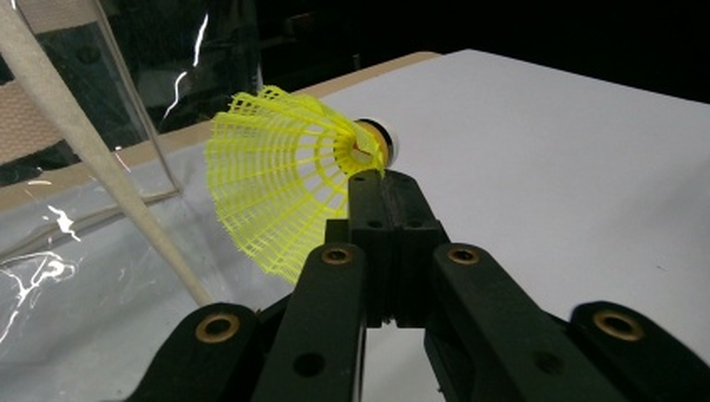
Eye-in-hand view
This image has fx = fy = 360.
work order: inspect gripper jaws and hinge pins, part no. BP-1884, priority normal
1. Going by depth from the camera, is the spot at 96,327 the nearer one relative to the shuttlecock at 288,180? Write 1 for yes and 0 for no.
0
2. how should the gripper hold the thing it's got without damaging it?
keep the grip gentle so the thin plastic netting doesn't get crushed or bent.
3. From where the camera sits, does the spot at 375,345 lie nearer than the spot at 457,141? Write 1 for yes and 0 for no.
1
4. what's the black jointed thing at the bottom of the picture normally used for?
it's a gripper, used for grabbing and holding objects.
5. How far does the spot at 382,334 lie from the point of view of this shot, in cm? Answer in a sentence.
Judging by eye, the spot at 382,334 is 20 cm from the camera.
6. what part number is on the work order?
the part number is BP-1884.
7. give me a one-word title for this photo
grasp
